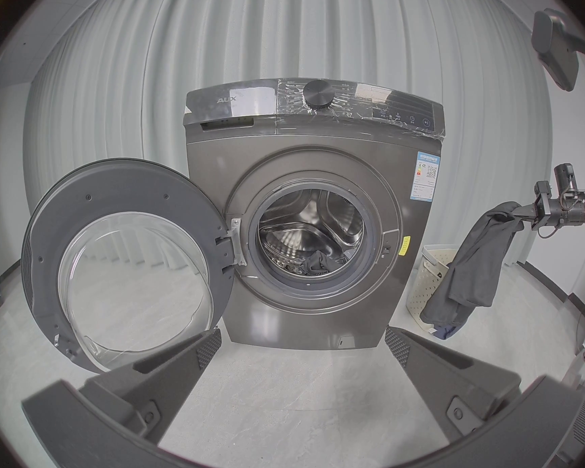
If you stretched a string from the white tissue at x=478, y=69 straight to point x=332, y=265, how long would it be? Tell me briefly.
No white tissue in view, so I can't say.

